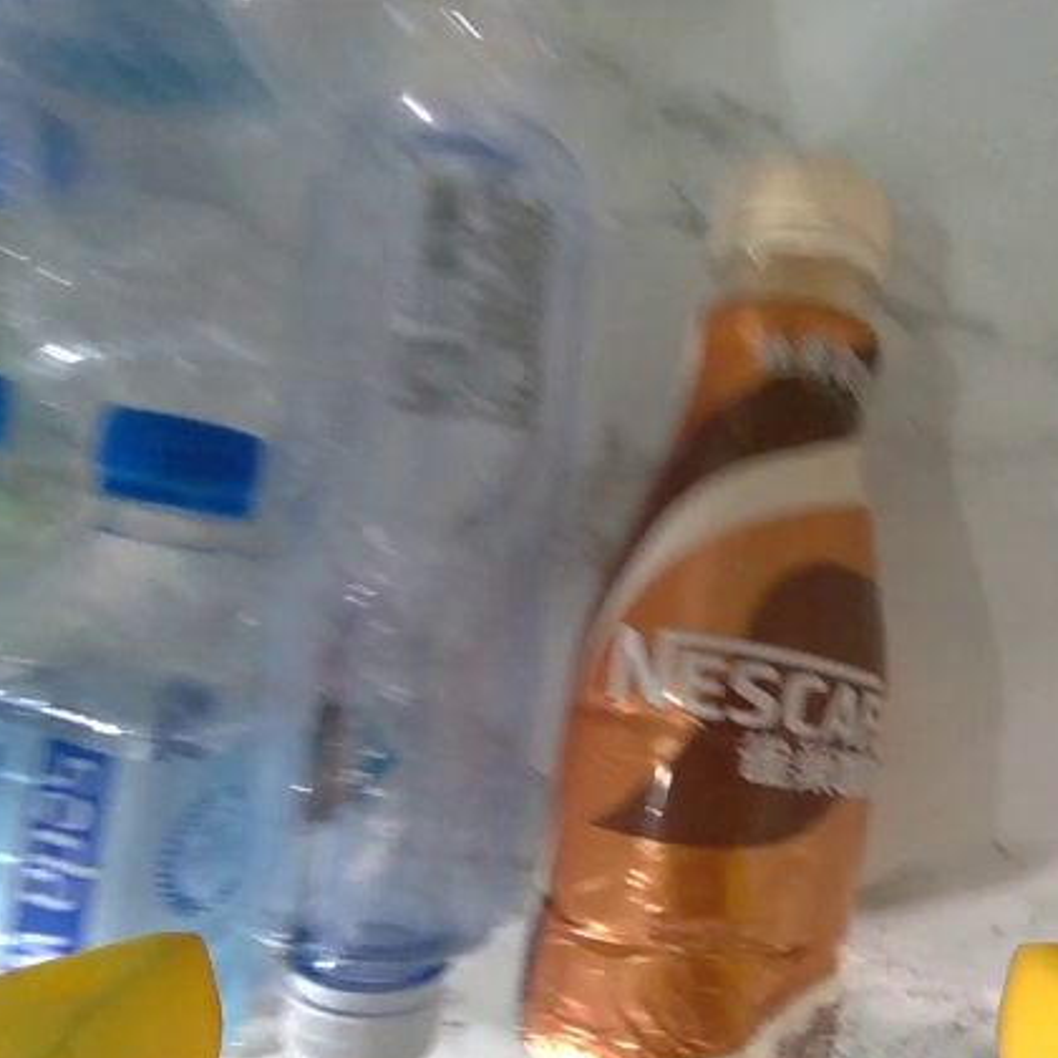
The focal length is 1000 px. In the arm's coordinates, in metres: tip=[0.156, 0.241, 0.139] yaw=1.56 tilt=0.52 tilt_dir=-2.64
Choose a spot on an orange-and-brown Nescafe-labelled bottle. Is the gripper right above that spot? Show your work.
Orange-and-brown Nescafe-labelled bottle: at (714, 802)
Going straight down, the gripper lands at: (719, 854)
Error right in the image ≈ -0.001 m
Error up in the image ≈ 0.008 m
Image right, in the arm's axes = (cos(yaw), sin(yaw)) = (cos(1.56), sin(1.56)) = (0.011, 1.000)
Image up, in the arm's axes = (-sin(yaw), cos(yaw)) = (-1.000, 0.011)
Move = error right × image right + error up × image up = -0.001 × (0.011, 1.000) + 0.008 × (-1.000, 0.011) = (-0.008, -0.001) m
Goal = tip + move = (0.156, 0.241) + (-0.008, -0.001) = (0.148, 0.240) m
Distance to move = √((-0.008)² + (-0.001)²) = 0.008 m
Lined up (within 0.02 m)? 0.008 < 0.02, so yes
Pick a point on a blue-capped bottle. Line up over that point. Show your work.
Blue-capped bottle: at (109, 814)
Going straight down, the gripper lands at: (719, 854)
Error right in the image ≈ -0.117 m
Error up in the image ≈ -0.001 m
Image right, in the arm's axes = (cos(yaw), sin(yaw)) = (cos(1.56), sin(1.56)) = (0.011, 1.000)
Image up, in the arm's axes = (-sin(yaw), cos(yaw)) = (-1.000, 0.011)
Move = error right × image right + error up × image up = -0.117 × (0.011, 1.000) + (-0.001) × (-1.000, 0.011) = (0.000, -0.117) m
Goal = tip + move = (0.156, 0.241) + (0.000, -0.117) = (0.156, 0.124) m
Distance to move = √(0.000² + (-0.117)²) = 0.117 m
Lined up to begin with (within 0.02 m)? 0.117 ≥ 0.02, so no
